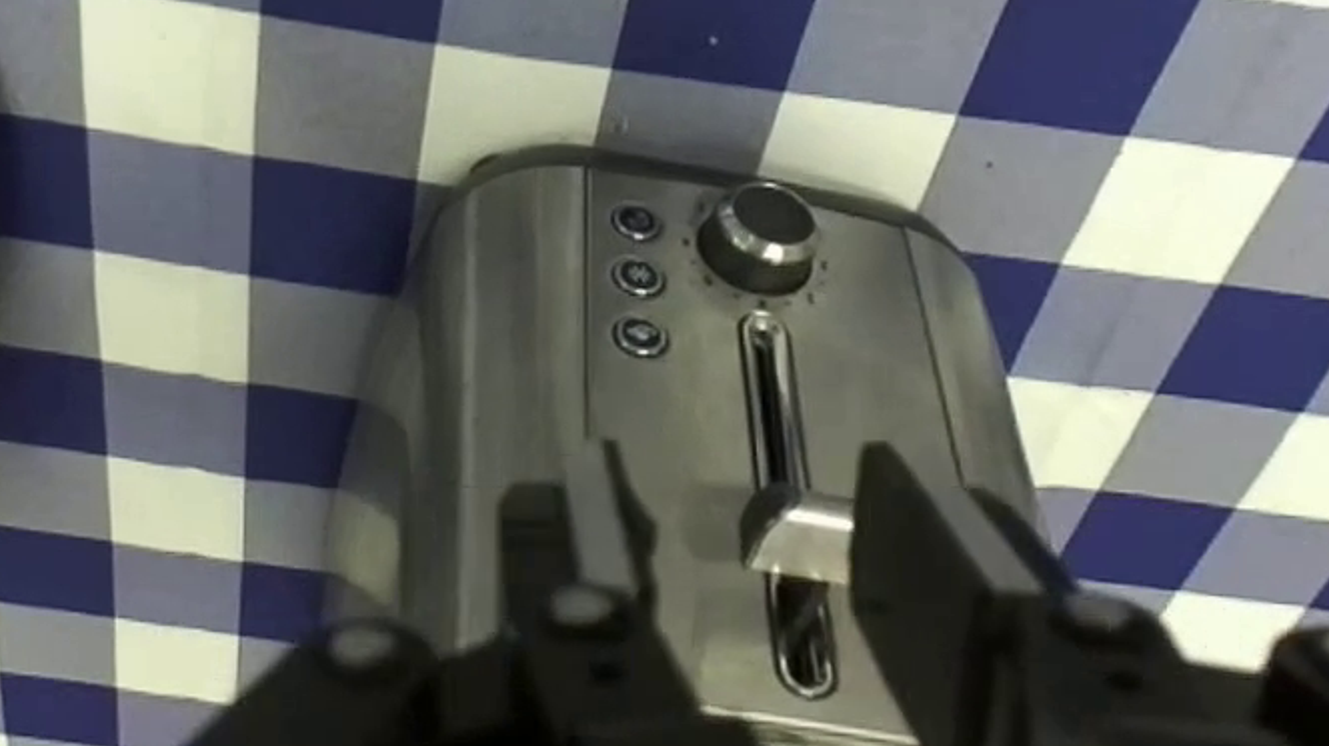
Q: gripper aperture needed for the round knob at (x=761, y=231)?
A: It's about 2.6 centimetres across.
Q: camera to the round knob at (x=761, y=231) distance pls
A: Looks like 33.3 centimetres.
